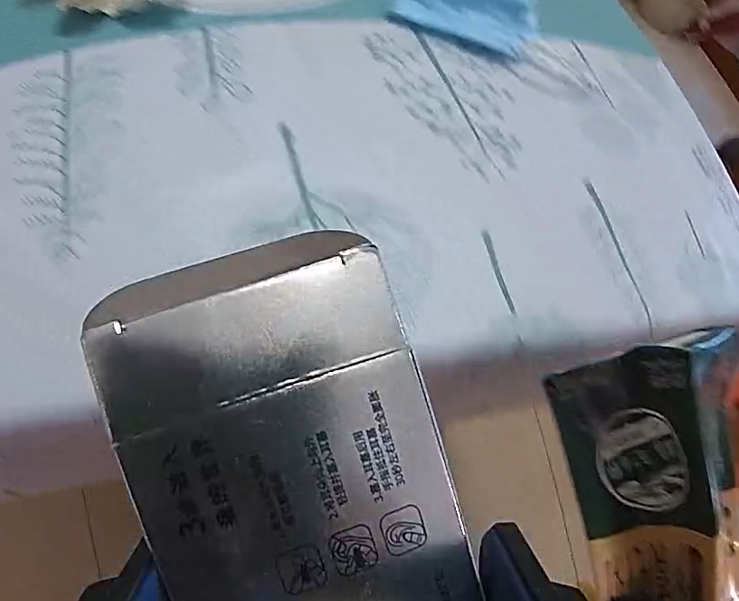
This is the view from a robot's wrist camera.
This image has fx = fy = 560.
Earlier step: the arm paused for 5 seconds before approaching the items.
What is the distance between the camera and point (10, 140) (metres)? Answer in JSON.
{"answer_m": 0.24}

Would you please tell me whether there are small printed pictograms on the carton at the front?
Yes, there are small printed pictograms on the carton.

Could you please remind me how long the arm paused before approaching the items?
5 seconds

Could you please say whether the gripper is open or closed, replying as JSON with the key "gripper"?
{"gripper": "open"}

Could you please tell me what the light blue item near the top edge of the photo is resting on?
The light blue item is resting on the pale surface with the tree pattern.

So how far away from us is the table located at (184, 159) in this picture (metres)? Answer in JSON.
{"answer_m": 0.25}

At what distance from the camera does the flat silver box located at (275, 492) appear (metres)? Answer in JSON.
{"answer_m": 0.10}

